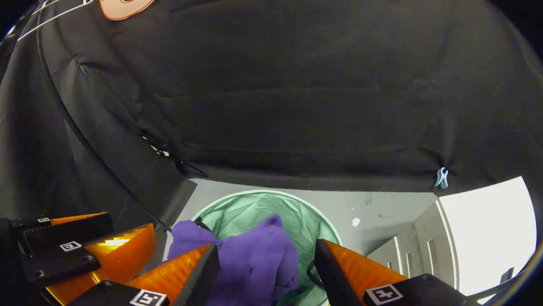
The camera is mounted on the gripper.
Of the spot at (267, 18) and the spot at (124, 87), which is a longer way from the camera?
a: the spot at (124, 87)
b: the spot at (267, 18)
a

For this image, determine the depth of the spot at (98, 165).
a: 1426 mm
b: 670 mm
b

How far into the scene is the spot at (309, 103), counting from the camera?
a: 673 mm
b: 2867 mm
c: 1389 mm
d: 326 mm
a

How far is the spot at (333, 99) from where the picture was taken?
a: 949 mm
b: 1385 mm
c: 651 mm
d: 446 mm
c

In the actual world, the spot at (124, 87) is how far from the spot at (333, 99)?
a: 841 mm
b: 1648 mm
a

Need to know the nearer one: the spot at (313, 25) or the spot at (142, 81).
a: the spot at (142, 81)
b: the spot at (313, 25)
b

